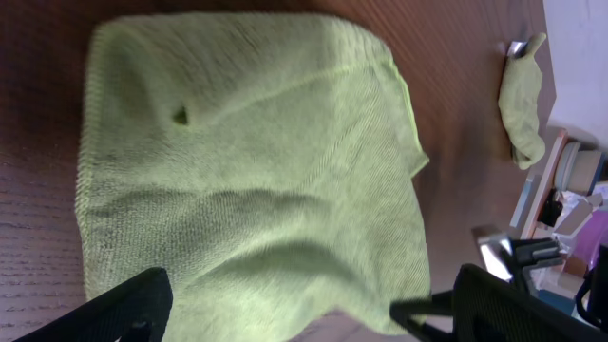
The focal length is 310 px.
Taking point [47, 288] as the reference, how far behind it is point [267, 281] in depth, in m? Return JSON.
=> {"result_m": 0.076}
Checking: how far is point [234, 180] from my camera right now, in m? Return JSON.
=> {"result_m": 0.178}
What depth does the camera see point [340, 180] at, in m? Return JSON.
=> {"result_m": 0.246}
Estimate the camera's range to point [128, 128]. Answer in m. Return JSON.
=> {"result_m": 0.133}
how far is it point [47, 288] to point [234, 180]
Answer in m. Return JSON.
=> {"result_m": 0.096}
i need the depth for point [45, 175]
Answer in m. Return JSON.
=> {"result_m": 0.122}
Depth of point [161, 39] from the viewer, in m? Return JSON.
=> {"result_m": 0.127}
